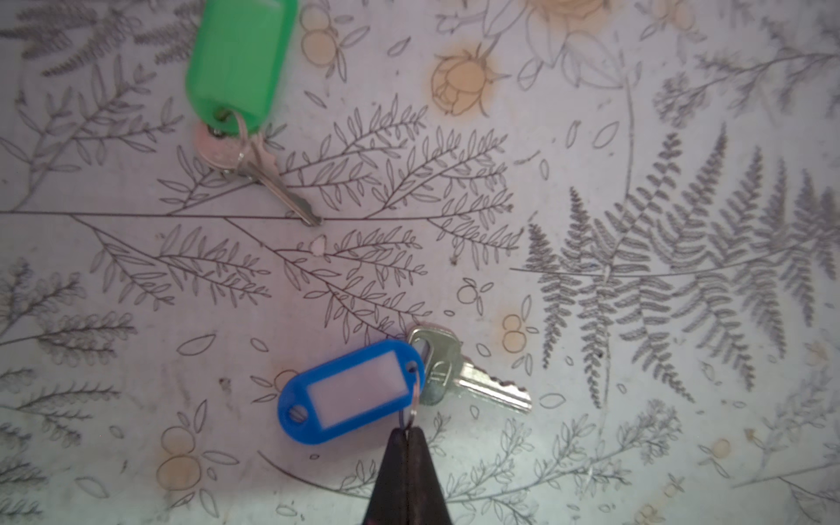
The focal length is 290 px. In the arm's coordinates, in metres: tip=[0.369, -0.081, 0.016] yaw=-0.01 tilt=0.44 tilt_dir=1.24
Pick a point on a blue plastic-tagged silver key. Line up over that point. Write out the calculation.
Blue plastic-tagged silver key: at (355, 395)
Going straight down, the gripper lands at: (401, 430)
Offset right in the picture ≈ -0.016 m
Offset up in the picture ≈ 0.014 m
Picture right, in the arm's axes = (cos(yaw), sin(yaw)) = (cos(-0.01), sin(-0.01)) = (1.000, -0.010)
Picture up, in the arm's axes = (-sin(yaw), cos(yaw)) = (0.010, 1.000)
Move = offset right × picture right + offset up × picture up = -0.016 × (1.000, -0.010) + 0.014 × (0.010, 1.000) = (-0.016, 0.014) m
Target = tip + move = (0.369, -0.081) + (-0.016, 0.014) = (0.353, -0.067) m
Length of the move = √((-0.016)² + 0.014²) = 0.021 m
Lined up before moving (within 0.02 m)? 0.021 ≥ 0.02, so no
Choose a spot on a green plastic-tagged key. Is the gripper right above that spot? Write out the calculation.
Green plastic-tagged key: at (236, 68)
Going straight down, the gripper lands at: (401, 430)
Offset right in the picture ≈ -0.048 m
Offset up in the picture ≈ 0.108 m
Picture right, in the arm's axes = (cos(yaw), sin(yaw)) = (cos(-0.01), sin(-0.01)) = (1.000, -0.010)
Picture up, in the arm's axes = (-sin(yaw), cos(yaw)) = (0.010, 1.000)
Move = offset right × picture right + offset up × picture up = -0.048 × (1.000, -0.010) + 0.108 × (0.010, 1.000) = (-0.047, 0.108) m
Target = tip + move = (0.369, -0.081) + (-0.047, 0.108) = (0.322, 0.027) m
Length of the move = √((-0.047)² + 0.108²) = 0.118 m
Lined up (within 0.02 m)? 0.118 ≥ 0.02, so no
